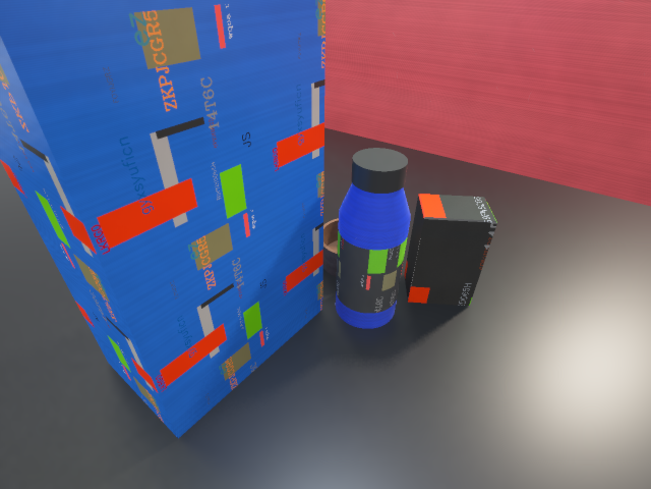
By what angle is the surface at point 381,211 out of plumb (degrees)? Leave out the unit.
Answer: 20
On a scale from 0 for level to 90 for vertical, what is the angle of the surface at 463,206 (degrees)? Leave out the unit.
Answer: 0
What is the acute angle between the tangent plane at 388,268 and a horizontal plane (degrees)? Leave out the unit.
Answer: 90
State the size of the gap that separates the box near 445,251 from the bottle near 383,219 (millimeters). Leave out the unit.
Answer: 10
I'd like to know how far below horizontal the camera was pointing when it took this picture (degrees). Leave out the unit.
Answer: 37
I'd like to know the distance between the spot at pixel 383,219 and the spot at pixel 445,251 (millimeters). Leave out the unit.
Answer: 62
